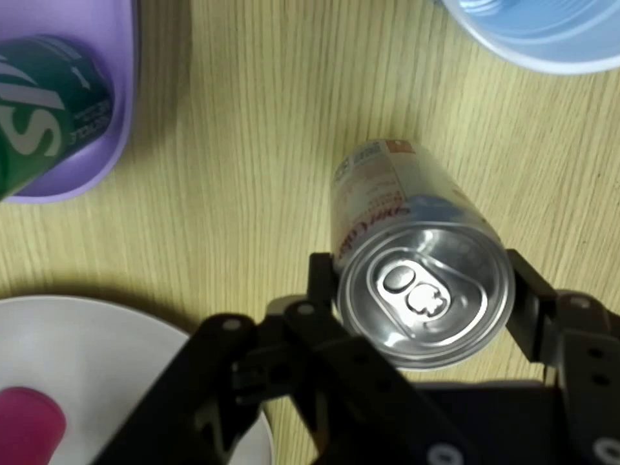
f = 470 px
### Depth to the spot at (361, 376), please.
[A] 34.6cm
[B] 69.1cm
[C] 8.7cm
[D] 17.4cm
C

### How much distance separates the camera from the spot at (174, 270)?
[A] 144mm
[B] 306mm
B

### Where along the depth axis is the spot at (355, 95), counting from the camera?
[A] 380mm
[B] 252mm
B

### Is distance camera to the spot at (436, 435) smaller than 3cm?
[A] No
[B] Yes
A

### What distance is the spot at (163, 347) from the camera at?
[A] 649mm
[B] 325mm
B

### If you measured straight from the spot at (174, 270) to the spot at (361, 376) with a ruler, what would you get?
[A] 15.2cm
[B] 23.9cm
B

